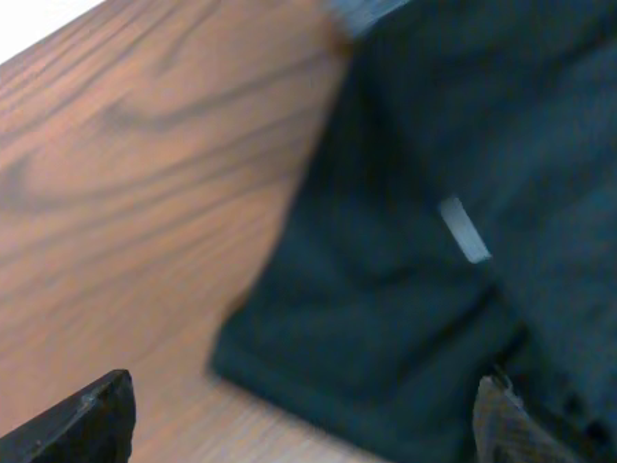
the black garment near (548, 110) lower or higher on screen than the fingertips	higher
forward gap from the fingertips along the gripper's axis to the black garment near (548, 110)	137 mm
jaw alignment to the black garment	110 mm to the right / 43 mm up
